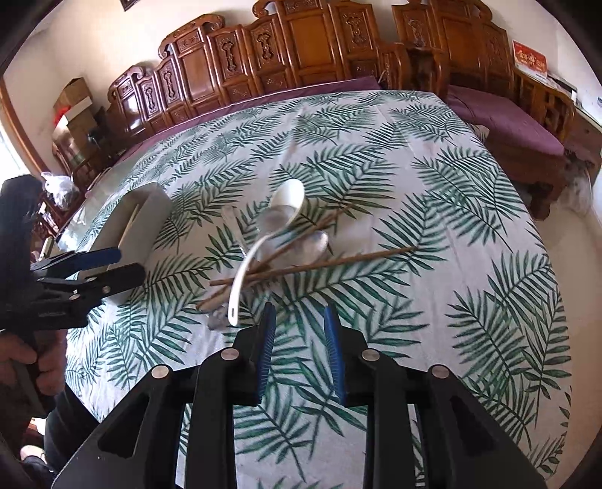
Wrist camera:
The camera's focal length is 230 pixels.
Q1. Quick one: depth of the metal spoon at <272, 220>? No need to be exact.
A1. ~25 centimetres.

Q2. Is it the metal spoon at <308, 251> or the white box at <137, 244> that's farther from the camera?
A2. The white box.

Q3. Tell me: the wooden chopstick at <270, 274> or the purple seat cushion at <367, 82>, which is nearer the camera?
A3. The wooden chopstick.

